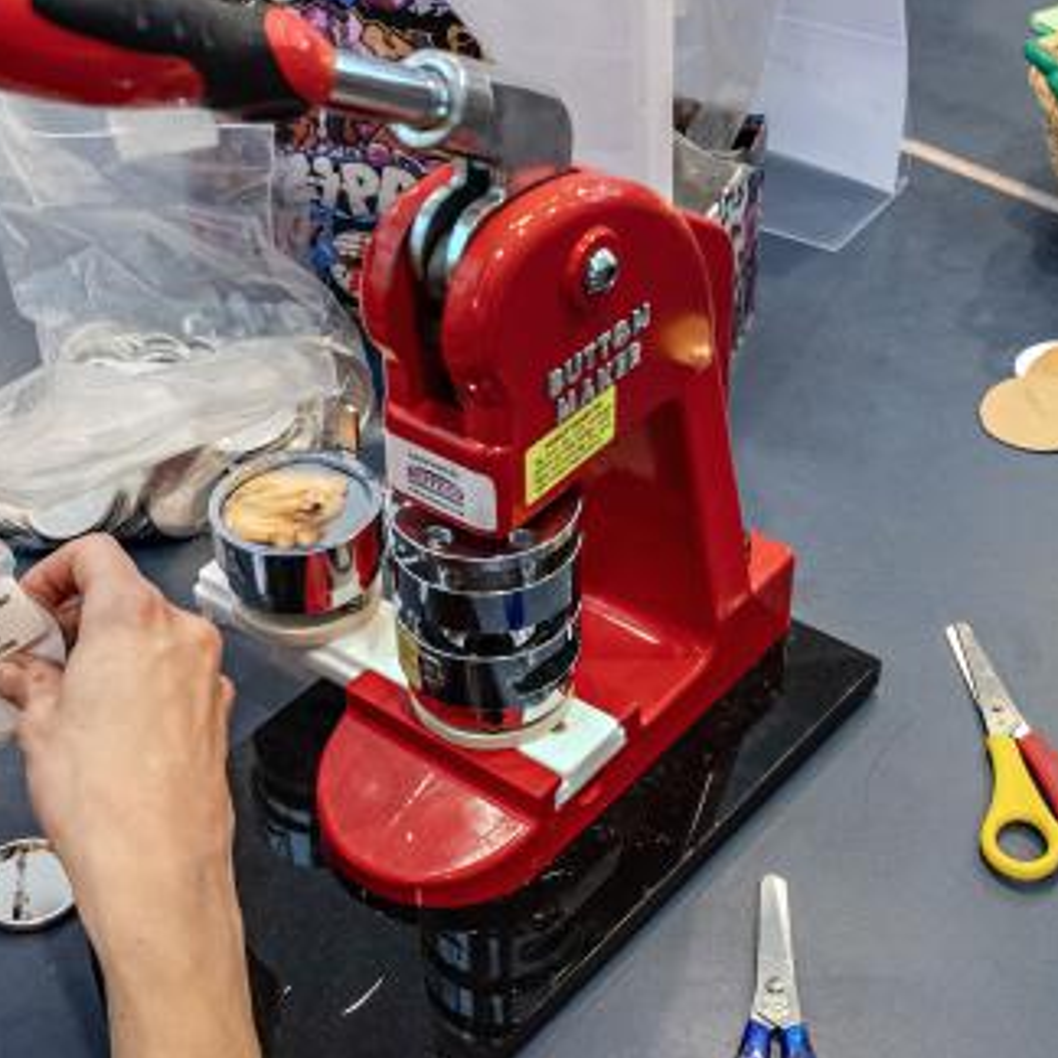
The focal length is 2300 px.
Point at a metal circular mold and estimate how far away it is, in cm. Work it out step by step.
Location: (488, 684)
Edge pixels: (409, 690), (576, 667)
Size in the image = sqrt((576 - 409)^2 + (690 - 667)^2) = 169 px
True size ≈ 6.7 cm
Distance from the camera = focal length * true size / size in the image = 2300 * 6.7 / 169 = 91.2 cm
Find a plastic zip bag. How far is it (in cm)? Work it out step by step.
Location: (142, 321)
Edge pixels: (138, 112), (142, 527)
Size in the image = sqrt((142 - 138)^2 + (527 - 112)^2) = 415 px
True size ≈ 21.9 cm
Distance from the camera = focal length * true size / size in the image = 2300 * 21.9 / 415 = 121.4 cm
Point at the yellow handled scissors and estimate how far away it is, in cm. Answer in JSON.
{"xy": [1033, 782], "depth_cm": 92.8}
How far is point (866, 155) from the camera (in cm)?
128.3
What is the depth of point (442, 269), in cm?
84.4
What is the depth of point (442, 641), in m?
0.905
